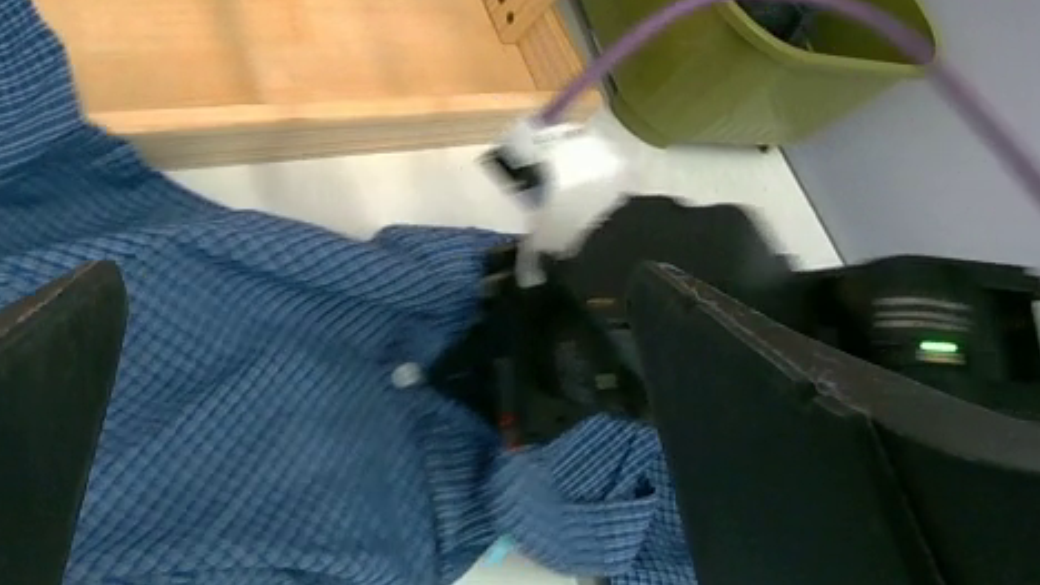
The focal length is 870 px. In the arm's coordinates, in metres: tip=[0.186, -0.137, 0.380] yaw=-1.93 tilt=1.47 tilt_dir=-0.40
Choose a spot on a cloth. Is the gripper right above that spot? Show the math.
Cloth: at (234, 394)
Spot straight below the gripper: (119, 569)
Offset right in the picture ≈ 0.042 m
Offset up in the picture ≈ 0.085 m
Picture right, in the arm's axes = (cos(yaw), sin(yaw)) = (cos(-1.93), sin(-1.93)) = (-0.352, -0.936)
Picture up, in the arm's axes = (-sin(yaw), cos(yaw)) = (0.936, -0.352)
Move = offset right * picture right + offset up * picture up = 0.042 * (-0.352, -0.936) + 0.085 * (0.936, -0.352) = (0.065, -0.069) m
Target = tip + move = (0.186, -0.137) + (0.065, -0.069) = (0.251, -0.206) m
Distance to move = sqrt(0.065^2 + (-0.069)^2) = 0.095 m
Lined up (within 0.02 m)? 0.095 >= 0.02, so no
